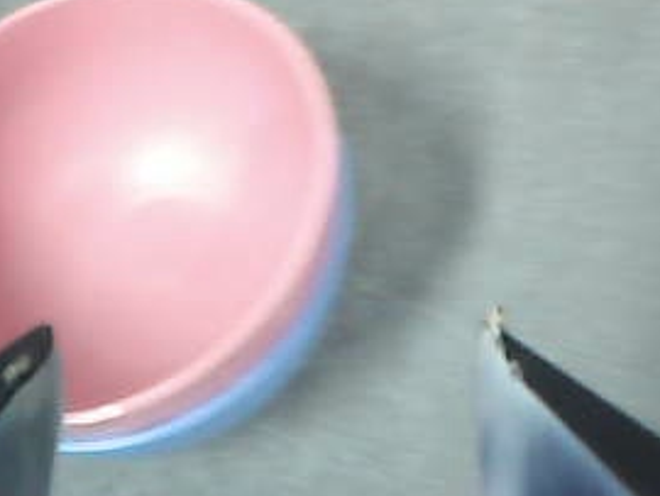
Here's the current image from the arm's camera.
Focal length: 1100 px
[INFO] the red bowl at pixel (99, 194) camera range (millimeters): 395
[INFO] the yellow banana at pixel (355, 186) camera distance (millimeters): not found
